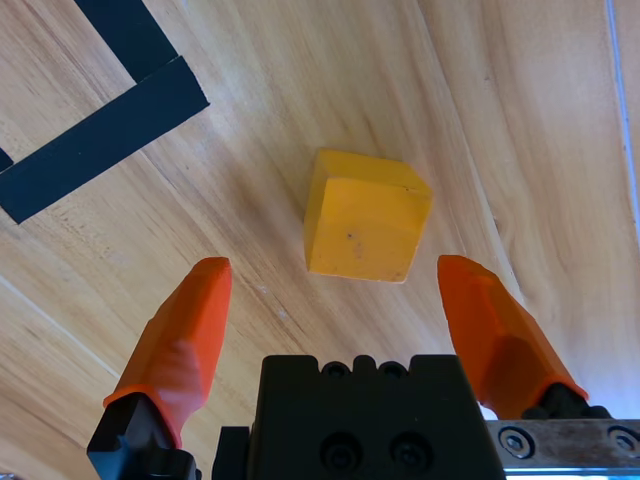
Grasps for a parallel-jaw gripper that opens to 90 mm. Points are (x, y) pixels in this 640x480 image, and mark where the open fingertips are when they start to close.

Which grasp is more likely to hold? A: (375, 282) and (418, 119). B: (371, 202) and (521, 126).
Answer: A

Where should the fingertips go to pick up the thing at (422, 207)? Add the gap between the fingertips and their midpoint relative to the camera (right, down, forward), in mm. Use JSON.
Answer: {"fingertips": [[255, 188], [447, 220]], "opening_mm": 87, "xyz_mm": [16, -19, 171]}

